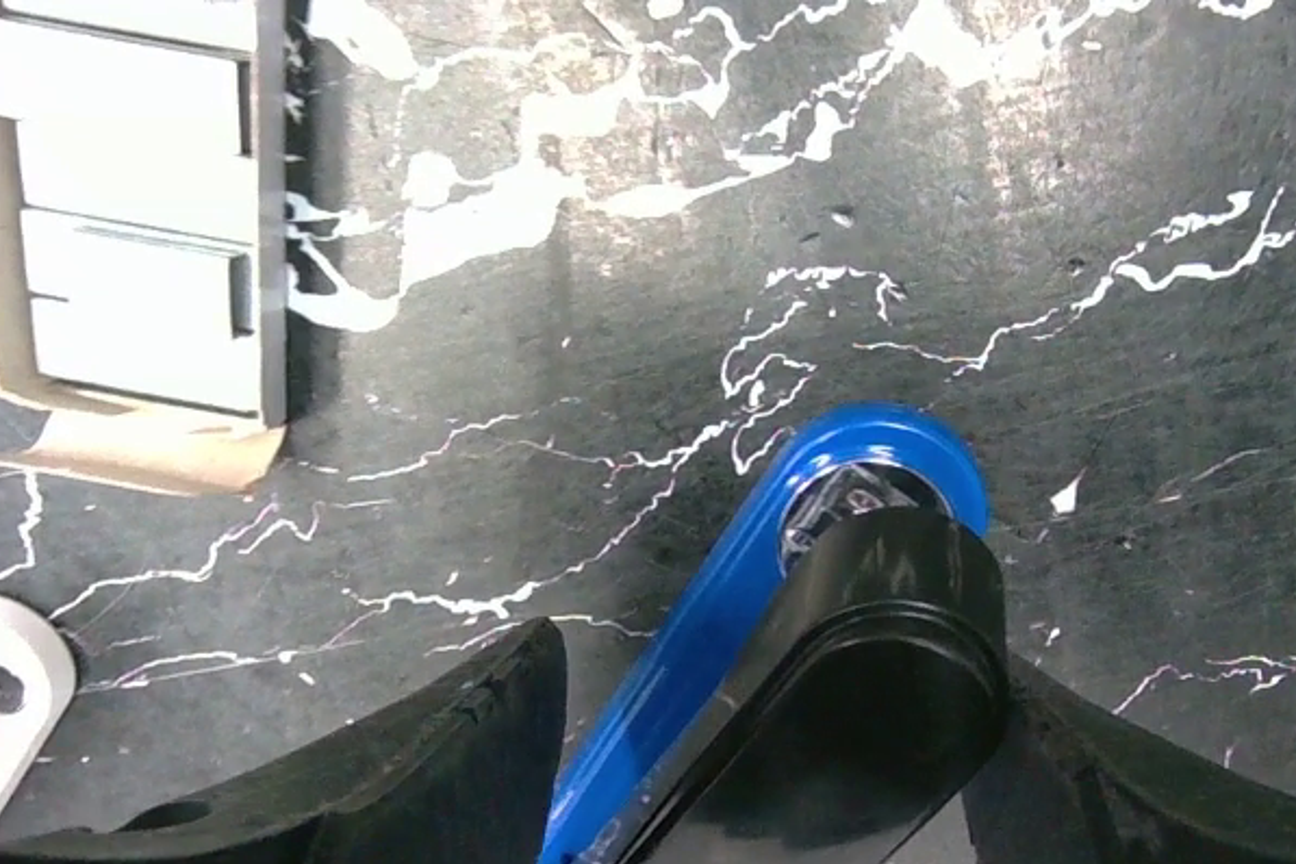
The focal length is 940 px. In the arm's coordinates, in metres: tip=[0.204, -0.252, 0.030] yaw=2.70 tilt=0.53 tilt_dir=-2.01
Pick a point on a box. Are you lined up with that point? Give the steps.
Box: pixel (137, 439)
Spot straight below the gripper: (753, 641)
Error right in the picture ≈ -0.098 m
Error up in the picture ≈ 0.030 m
Picture right, in the arm's axes = (cos(yaw), sin(yaw)) = (cos(2.70), sin(2.70)) = (-0.904, 0.427)
Picture up, in the arm's axes = (-sin(yaw), cos(yaw)) = (-0.427, -0.904)
Move = error right · picture right + error up · picture up = -0.098 · (-0.904, 0.427) + 0.030 · (-0.427, -0.904) = (0.076, -0.069) m
Goal = tip + move = (0.204, -0.252) + (0.076, -0.069) = (0.280, -0.321) m
Distance to move = √(0.076² + (-0.069)²) = 0.103 m
Lined up (within 0.02 m)? 0.103 ≥ 0.02, so no
